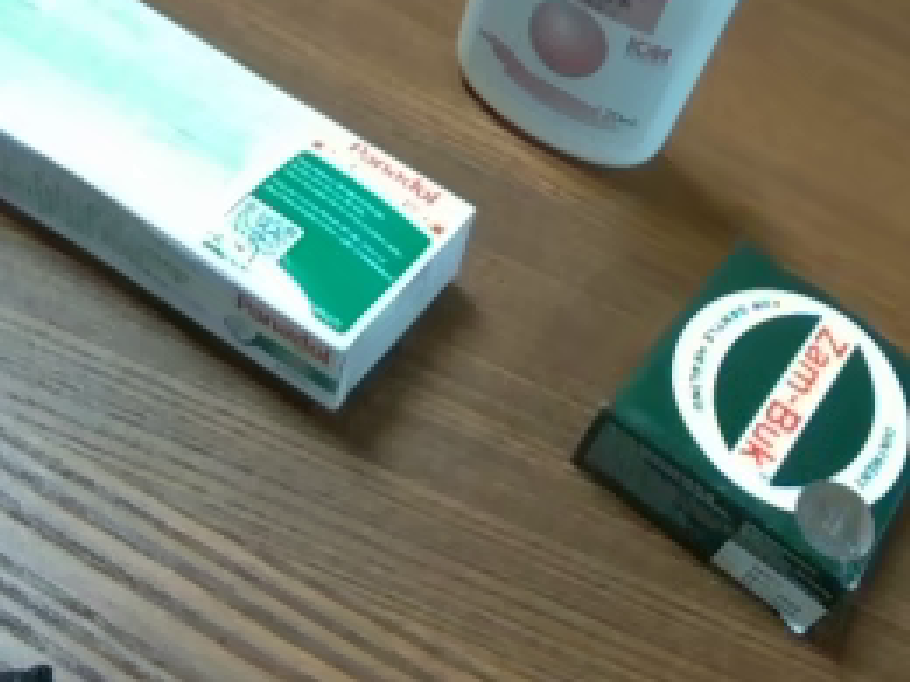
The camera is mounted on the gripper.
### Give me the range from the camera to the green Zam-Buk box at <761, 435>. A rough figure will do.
roughly 0.24 meters

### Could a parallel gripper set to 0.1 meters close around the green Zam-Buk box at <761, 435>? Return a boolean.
true

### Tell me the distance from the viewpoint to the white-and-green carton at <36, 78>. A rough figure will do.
roughly 0.23 meters

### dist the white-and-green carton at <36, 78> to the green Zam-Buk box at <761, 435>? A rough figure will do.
roughly 0.17 meters

